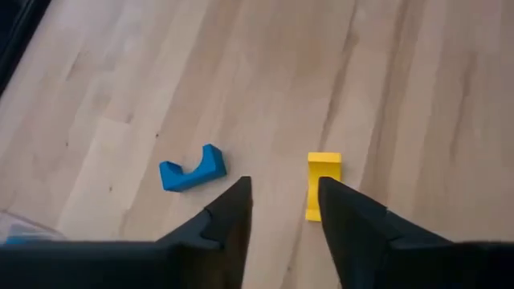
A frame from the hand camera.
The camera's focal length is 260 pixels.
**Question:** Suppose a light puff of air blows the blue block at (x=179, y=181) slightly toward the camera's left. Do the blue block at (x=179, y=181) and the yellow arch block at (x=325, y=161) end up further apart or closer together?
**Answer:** further apart

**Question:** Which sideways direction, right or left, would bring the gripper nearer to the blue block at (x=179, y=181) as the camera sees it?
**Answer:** left

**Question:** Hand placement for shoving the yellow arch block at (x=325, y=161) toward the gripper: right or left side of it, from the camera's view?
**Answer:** right

